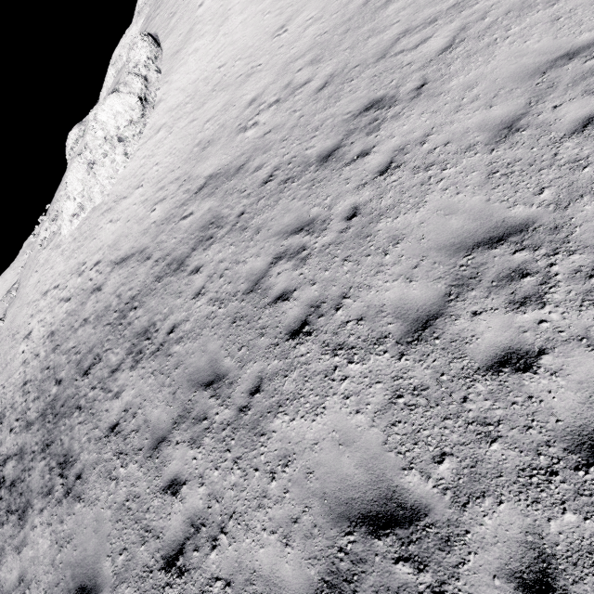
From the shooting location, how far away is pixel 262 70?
13.6m

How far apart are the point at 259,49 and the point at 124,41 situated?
930 inches

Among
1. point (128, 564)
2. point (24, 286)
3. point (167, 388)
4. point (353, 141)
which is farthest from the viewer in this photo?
point (24, 286)

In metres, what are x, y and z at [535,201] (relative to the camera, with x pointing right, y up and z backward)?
(3.56, 1.42, -4.44)

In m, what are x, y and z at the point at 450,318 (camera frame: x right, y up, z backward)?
(2.18, -0.31, -4.22)

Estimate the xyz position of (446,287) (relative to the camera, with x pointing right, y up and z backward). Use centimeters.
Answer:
(227, 15, -449)

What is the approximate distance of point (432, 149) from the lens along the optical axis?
6.14m

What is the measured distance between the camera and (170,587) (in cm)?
444

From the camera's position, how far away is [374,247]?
5.65 meters

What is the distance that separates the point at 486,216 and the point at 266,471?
5.26 metres

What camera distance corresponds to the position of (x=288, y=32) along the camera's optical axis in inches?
536

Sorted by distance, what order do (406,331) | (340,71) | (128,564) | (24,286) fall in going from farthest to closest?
(24,286) > (340,71) > (128,564) > (406,331)

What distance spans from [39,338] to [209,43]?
2044 centimetres

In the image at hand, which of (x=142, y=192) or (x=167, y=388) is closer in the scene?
(x=167, y=388)

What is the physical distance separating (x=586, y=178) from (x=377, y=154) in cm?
397

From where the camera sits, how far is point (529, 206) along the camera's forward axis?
4.45m

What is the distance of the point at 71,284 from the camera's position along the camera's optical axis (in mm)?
17766

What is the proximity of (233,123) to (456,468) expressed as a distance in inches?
571

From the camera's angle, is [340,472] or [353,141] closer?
[340,472]

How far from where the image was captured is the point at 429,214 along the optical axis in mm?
5355

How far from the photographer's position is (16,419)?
13242 millimetres

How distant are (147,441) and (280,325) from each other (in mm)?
4003

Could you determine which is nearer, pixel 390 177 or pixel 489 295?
pixel 489 295
